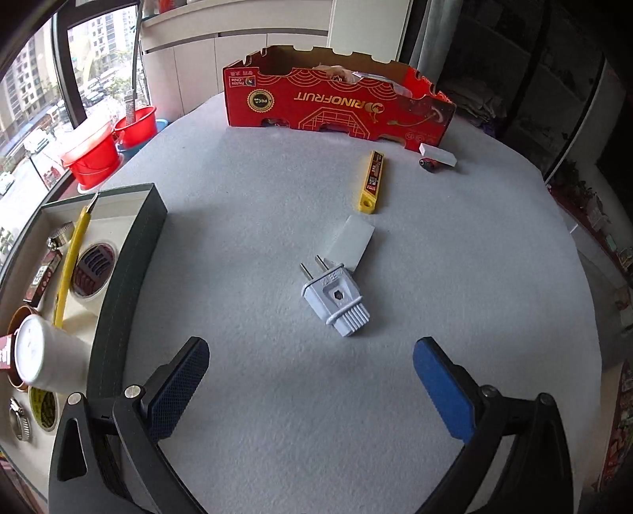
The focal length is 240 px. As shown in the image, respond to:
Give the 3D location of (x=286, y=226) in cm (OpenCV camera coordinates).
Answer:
(-2.0, -3.5, 19.3)

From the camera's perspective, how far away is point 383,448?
4.54 inches

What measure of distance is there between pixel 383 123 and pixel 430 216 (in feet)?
0.458

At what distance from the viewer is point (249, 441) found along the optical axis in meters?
0.113

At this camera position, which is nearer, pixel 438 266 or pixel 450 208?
pixel 438 266

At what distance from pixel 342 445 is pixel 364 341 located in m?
0.069

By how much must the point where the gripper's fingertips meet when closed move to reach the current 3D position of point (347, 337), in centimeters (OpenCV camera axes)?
(2.4, 0.8, 2.2)

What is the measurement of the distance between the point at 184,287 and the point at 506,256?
0.314 metres

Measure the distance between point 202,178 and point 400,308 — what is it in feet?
0.720

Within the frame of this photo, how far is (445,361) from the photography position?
0.082 metres

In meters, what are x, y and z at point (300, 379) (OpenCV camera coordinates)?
(-0.006, 0.066, 0.136)

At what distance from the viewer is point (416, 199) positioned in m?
0.229

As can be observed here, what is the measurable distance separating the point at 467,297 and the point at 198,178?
27.8 centimetres

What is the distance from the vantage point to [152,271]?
0.161m

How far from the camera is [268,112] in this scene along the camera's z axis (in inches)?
10.20

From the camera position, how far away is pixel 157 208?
170 mm

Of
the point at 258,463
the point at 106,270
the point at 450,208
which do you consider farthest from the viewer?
the point at 450,208

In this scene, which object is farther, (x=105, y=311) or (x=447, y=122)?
(x=447, y=122)

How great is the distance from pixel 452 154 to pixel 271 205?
250 mm

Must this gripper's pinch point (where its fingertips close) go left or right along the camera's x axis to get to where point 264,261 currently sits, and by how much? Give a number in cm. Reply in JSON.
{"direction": "left", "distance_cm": 3.3}

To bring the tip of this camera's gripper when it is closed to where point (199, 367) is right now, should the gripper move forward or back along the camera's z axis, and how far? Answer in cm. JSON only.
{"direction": "back", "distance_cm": 3.4}

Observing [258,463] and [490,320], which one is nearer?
[258,463]

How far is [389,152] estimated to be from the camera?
0.271 m

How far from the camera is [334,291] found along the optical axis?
0.151 m

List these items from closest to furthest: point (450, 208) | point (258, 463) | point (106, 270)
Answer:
1. point (258, 463)
2. point (106, 270)
3. point (450, 208)

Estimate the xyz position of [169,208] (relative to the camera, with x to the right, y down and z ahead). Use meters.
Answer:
(-0.132, -0.057, 0.195)

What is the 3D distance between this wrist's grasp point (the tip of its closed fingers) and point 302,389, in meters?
0.036
